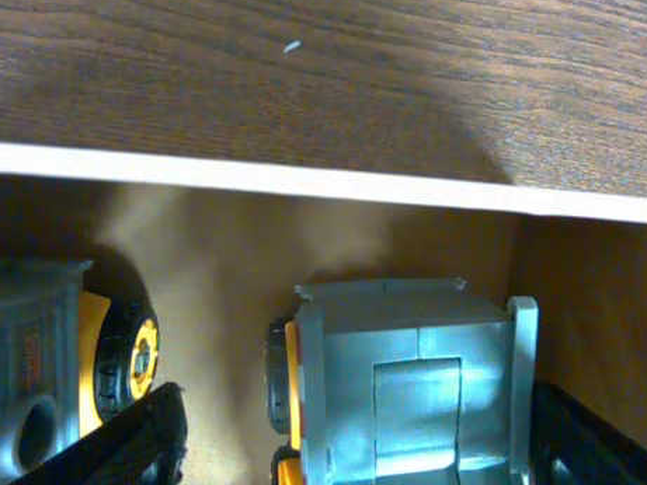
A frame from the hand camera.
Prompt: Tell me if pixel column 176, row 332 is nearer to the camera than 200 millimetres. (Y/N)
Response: Y

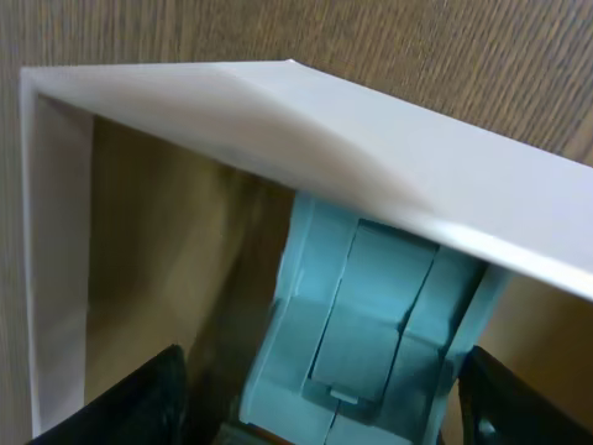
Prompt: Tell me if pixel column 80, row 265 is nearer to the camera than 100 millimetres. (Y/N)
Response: Y

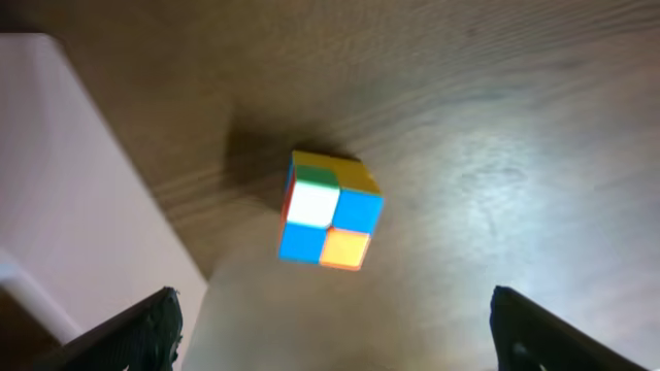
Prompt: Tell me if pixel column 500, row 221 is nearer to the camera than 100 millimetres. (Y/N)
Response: N

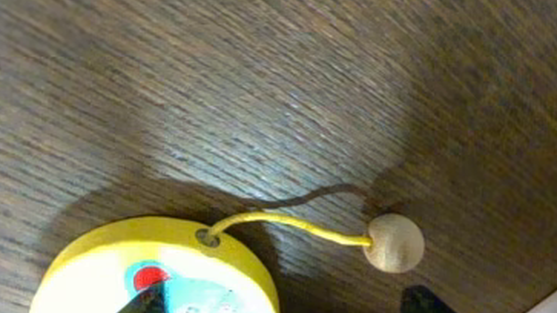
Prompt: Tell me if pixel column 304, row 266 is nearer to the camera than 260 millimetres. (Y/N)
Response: Y

